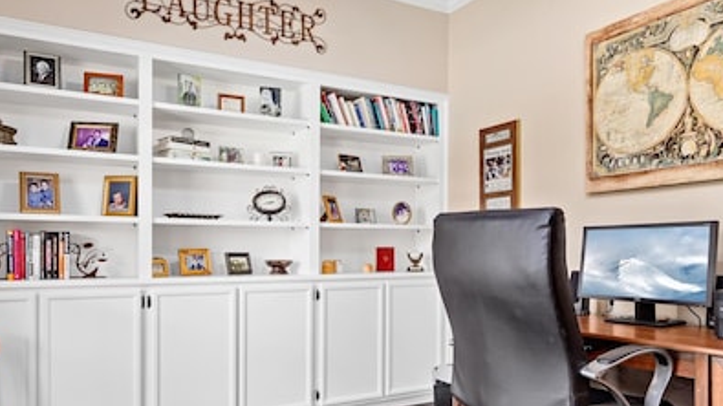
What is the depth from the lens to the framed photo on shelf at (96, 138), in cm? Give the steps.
Opposite edges: (68, 135), (118, 138)
Physical span across the view ≈ 26.0 cm
Apparent span = √((118 - 68)² + (138 - 135)²) = 50 px
Focal length ≈ 560 px
Distance from the camera = focal length · physical span / apparent span = 560 · 26.0 / 50 = 291.2 cm
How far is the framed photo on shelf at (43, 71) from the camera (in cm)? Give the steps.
Opposite edges: (23, 69), (60, 69)
Physical span across the view ≈ 18.8 cm
Apparent span = 60 - 23 = 37 px
Distance from the camera = focal length · physical span / apparent span = 560 · 18.8 / 37 = 284.5 cm
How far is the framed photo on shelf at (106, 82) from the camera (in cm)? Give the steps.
Opposite edges: (83, 82), (124, 85)
Physical span across the view ≈ 21.8 cm
Apparent span = √((124 - 83)² + (85 - 82)²) = 41 px
Distance from the camera = focal length · physical span / apparent span = 560 · 21.8 / 41 = 297.8 cm
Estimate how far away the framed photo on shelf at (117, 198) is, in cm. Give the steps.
Opposite edges: (119, 175), (119, 216)
Physical span across the view ≈ 21.9 cm
Apparent span = 216 - 175 = 41 px
Distance from the camera = focal length · physical span / apparent span = 560 · 21.9 / 41 = 299.1 cm
